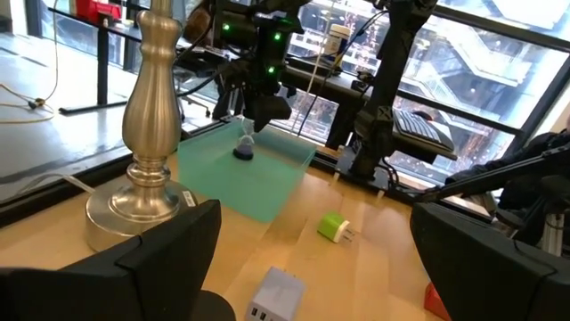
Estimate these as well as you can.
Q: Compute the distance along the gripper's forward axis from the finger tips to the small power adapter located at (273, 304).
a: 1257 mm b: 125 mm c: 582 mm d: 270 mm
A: b
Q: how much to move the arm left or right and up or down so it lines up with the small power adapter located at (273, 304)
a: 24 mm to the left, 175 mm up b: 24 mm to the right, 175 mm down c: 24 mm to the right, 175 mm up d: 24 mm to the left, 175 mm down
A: d
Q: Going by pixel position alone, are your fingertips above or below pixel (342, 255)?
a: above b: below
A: a
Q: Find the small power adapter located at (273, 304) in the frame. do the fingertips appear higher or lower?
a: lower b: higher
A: b
